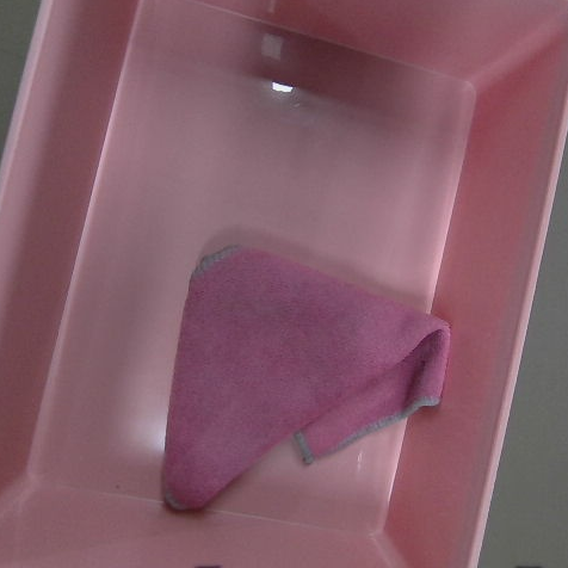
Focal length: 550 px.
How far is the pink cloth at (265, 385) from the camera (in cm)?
32.9
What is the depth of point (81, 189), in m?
0.315
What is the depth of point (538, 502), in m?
0.377
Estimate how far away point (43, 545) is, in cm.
27.4
